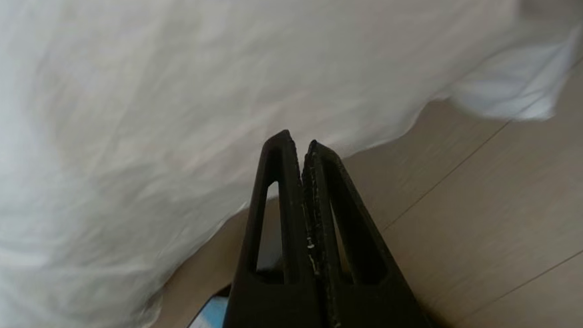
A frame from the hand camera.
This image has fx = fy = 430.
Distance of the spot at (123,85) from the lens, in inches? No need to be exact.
Approximately 8 in.
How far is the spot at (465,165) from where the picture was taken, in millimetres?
Approximately 712 mm.
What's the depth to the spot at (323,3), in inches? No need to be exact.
Approximately 7 in.
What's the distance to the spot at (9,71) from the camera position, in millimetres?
Approximately 205 mm.
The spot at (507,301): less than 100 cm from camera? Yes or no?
Yes.
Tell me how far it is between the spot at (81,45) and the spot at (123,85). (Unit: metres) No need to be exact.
Approximately 0.03 m.
